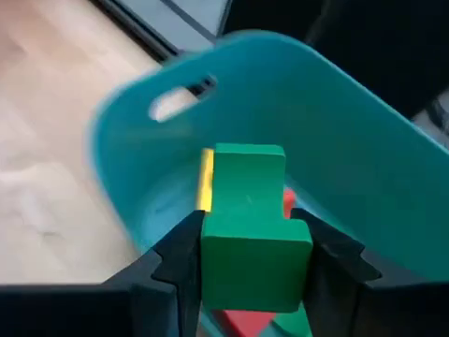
<question>Looking at the green block at (256, 243), how wide is it?
A) 93 mm
B) 29 mm
C) 16 mm
D) 52 mm</question>
<answer>B</answer>
<question>camera to the green block at (256, 243) distance pls
A) 125 mm
B) 81 mm
C) 53 mm
D) 35 mm</question>
<answer>B</answer>
<question>Let me know the length of the green block at (256, 243).
A) 52 mm
B) 13 mm
C) 106 mm
D) 26 mm</question>
<answer>A</answer>
<question>How far apart are the green block at (256, 243) and the teal bin at (375, 177) in real space, point to point?
A) 533 mm
B) 323 mm
C) 195 mm
D) 118 mm</question>
<answer>C</answer>
<question>Say the depth of the teal bin.
A) 52 mm
B) 239 mm
C) 111 mm
D) 514 mm</question>
<answer>B</answer>
